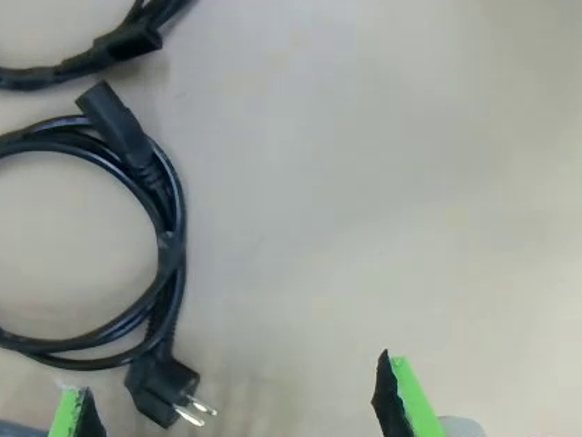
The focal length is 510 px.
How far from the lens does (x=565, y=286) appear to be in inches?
11.32

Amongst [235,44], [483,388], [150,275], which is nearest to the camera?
[235,44]

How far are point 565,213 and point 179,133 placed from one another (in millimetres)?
230

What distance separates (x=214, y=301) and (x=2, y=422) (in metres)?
0.18

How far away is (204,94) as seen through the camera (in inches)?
10.19

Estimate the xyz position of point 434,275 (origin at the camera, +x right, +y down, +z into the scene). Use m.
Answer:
(0.082, 0.031, 0.282)

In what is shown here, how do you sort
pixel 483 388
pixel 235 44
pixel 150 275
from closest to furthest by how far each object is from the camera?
pixel 235 44 < pixel 150 275 < pixel 483 388

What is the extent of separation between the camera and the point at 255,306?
280mm

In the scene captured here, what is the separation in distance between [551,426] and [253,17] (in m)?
0.33

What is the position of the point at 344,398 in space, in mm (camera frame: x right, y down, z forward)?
(34, 108, 294)

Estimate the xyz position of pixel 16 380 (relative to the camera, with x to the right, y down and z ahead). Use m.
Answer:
(-0.177, 0.103, 0.283)

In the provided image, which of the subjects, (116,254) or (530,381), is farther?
(530,381)

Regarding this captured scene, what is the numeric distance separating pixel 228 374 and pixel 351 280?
0.09 meters

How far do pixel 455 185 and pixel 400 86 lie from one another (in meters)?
0.06

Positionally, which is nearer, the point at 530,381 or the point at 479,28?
the point at 479,28

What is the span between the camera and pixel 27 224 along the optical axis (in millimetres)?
266

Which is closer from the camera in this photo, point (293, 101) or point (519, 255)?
point (293, 101)

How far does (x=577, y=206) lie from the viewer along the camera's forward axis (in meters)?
0.28

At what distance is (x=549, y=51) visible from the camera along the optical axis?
0.857 feet

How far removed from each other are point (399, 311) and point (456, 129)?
107 millimetres

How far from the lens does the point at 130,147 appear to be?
237mm

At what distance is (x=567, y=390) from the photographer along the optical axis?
0.30 m

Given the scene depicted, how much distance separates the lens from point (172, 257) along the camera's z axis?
0.26 m
